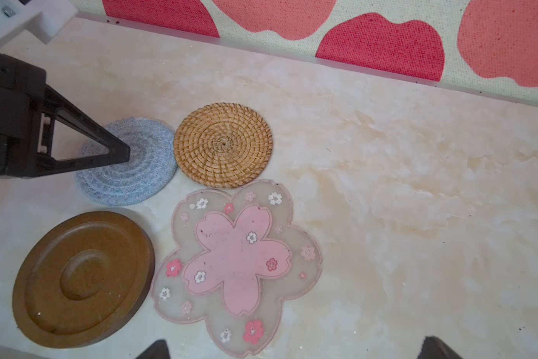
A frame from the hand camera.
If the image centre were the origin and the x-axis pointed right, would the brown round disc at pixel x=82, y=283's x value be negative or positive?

negative

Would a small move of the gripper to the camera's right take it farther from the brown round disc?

yes

